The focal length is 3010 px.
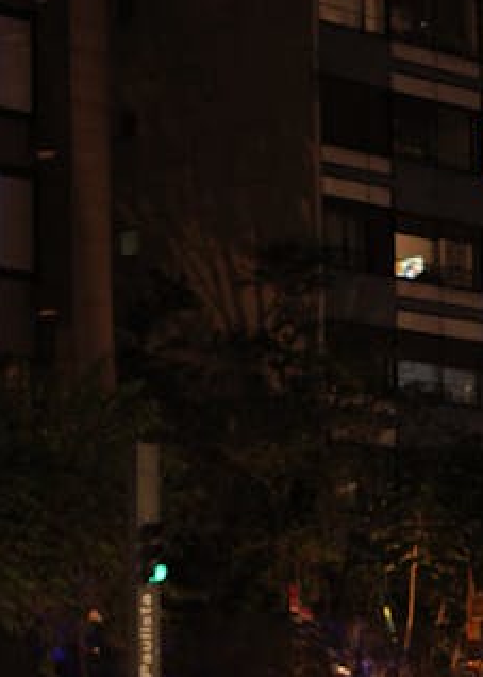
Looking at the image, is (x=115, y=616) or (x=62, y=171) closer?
(x=115, y=616)

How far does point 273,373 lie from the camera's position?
226 feet

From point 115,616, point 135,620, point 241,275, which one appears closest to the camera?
point 135,620

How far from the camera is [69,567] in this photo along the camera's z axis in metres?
44.4

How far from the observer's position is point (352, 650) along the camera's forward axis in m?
64.0

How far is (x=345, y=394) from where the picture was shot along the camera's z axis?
214 ft

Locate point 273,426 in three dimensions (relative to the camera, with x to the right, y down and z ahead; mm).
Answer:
(680, 1882, 64298)

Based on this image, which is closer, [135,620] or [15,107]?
[135,620]

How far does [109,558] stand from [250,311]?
1273 inches

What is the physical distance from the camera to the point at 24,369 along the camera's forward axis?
5002 centimetres

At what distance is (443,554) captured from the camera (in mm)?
65074

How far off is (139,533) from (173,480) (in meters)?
15.5

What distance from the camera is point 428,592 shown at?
65669 mm

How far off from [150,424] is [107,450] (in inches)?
170

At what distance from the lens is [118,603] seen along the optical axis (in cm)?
4940

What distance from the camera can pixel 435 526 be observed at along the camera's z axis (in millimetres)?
65168

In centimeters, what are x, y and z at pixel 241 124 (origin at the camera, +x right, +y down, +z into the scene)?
(0, -565, 8011)

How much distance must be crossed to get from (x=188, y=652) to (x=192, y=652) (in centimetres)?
12

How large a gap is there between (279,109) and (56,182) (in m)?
13.1

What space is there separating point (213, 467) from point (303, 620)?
391 cm

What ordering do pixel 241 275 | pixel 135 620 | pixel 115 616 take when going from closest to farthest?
pixel 135 620 → pixel 115 616 → pixel 241 275

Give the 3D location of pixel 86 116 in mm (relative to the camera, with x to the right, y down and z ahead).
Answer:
(-3509, -5022, 68599)
